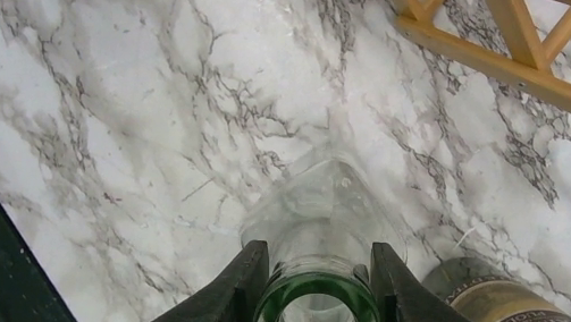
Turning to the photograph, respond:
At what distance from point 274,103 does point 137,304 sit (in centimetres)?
19.3

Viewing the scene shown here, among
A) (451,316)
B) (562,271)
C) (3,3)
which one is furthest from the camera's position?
(3,3)

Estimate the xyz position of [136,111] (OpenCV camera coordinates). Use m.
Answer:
(-0.113, -0.038, 0.398)

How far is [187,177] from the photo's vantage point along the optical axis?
0.40 m

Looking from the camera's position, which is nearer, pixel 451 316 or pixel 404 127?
pixel 451 316

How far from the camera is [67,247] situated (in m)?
0.40

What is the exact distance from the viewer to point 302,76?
15.30 inches

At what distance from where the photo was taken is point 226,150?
1.292 feet

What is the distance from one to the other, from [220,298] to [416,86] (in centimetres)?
31.7

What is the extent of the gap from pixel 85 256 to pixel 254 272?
32.3cm

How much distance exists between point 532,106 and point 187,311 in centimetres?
36.2

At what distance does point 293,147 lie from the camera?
1.279 feet

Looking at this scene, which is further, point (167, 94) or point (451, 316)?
point (167, 94)

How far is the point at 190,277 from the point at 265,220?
75 mm

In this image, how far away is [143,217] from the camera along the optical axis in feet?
1.31

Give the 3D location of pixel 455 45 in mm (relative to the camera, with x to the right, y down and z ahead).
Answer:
(114, -77, 324)

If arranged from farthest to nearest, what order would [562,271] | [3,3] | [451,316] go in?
[3,3], [562,271], [451,316]

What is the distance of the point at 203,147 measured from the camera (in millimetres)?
395

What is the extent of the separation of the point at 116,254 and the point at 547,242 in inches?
13.63

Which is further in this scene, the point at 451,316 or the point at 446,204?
the point at 446,204

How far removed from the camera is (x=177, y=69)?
1.298ft

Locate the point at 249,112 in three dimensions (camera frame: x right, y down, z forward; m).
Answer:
(-0.027, -0.037, 0.392)

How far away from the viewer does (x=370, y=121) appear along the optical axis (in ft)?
1.26
